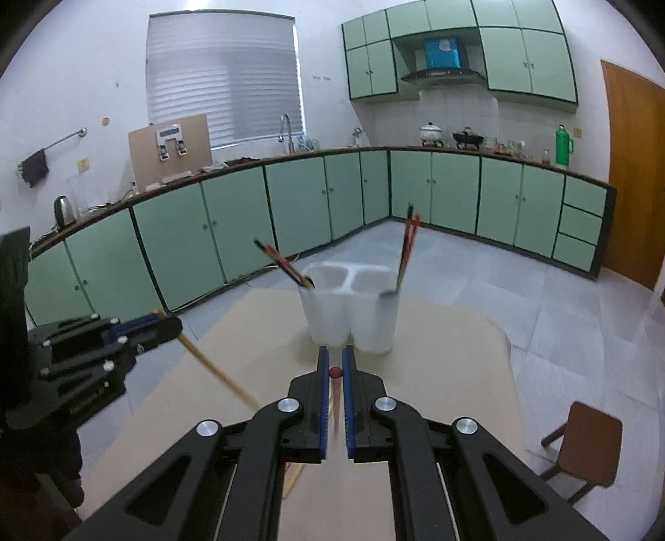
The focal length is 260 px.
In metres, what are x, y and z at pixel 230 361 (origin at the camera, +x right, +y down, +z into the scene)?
(-0.176, 0.154, 0.408)

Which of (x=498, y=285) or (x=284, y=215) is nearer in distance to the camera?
(x=498, y=285)

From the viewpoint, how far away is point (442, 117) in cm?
224.4

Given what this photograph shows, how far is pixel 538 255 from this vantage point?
5.385ft

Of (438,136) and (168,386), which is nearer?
(168,386)

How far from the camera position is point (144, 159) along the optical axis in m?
1.18

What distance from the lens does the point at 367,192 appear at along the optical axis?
7.595ft

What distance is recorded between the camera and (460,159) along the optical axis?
1874mm

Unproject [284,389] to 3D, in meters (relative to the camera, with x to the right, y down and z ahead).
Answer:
(-0.071, 0.172, 0.352)

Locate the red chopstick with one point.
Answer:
[335, 372]

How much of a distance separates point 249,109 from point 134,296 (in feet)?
5.57

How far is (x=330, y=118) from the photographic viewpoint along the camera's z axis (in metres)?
2.43

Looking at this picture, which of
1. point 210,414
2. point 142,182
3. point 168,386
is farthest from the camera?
point 142,182

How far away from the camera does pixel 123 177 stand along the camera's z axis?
4.267 feet

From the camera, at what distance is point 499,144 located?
1.69 metres

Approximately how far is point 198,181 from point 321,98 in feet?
5.59

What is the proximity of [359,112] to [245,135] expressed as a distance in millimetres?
1454

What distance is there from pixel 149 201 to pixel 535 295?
2.31 meters
